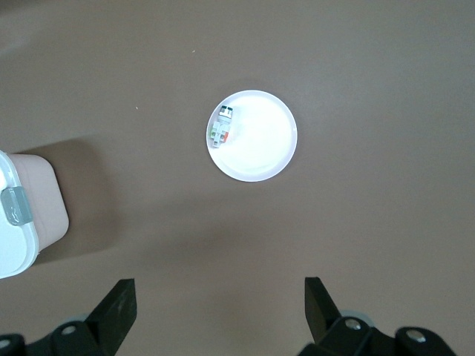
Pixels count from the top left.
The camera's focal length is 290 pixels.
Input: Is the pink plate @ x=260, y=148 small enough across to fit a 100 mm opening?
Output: no
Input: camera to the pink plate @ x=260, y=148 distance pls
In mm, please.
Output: 602 mm
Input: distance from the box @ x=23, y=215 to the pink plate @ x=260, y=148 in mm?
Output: 448 mm
